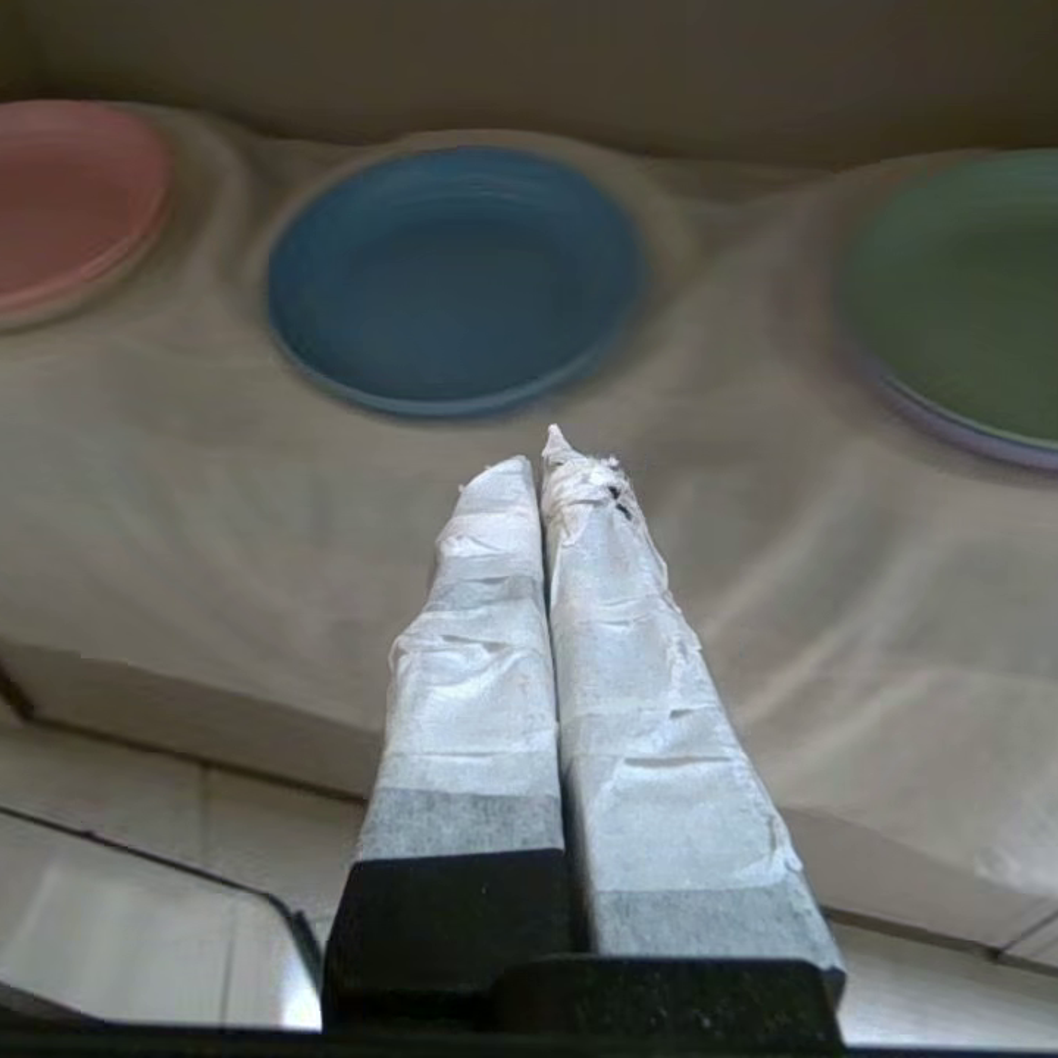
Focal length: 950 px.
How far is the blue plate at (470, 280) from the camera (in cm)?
49.2
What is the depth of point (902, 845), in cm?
59.4
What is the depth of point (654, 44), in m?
0.58
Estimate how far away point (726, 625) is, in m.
0.45
